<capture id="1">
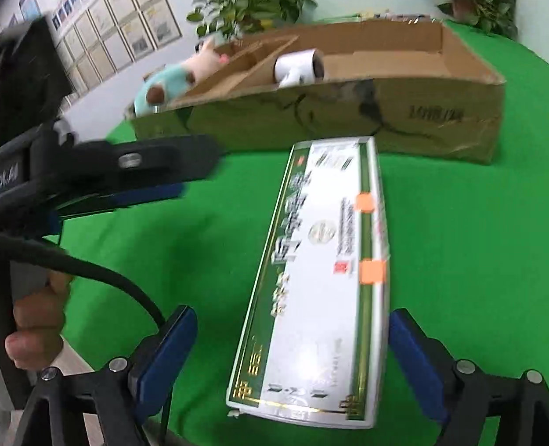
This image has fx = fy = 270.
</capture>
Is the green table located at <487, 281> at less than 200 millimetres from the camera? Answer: Yes
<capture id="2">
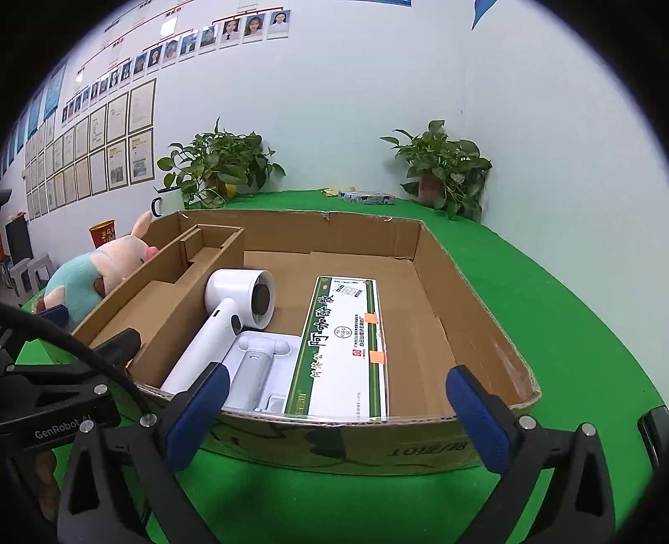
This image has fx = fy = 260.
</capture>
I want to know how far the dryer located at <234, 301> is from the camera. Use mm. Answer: 219
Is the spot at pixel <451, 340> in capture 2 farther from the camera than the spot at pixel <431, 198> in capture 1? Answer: Yes
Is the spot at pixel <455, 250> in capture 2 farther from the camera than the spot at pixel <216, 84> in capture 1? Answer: Yes
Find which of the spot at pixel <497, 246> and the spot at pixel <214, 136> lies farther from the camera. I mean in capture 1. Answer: spot at pixel <214, 136>
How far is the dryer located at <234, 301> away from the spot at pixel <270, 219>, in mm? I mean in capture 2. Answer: 232
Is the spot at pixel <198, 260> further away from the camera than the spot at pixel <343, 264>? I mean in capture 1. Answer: Yes
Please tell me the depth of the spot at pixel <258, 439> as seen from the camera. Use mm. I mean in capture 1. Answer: 108
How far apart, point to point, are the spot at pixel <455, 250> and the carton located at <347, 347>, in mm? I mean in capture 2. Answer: 452
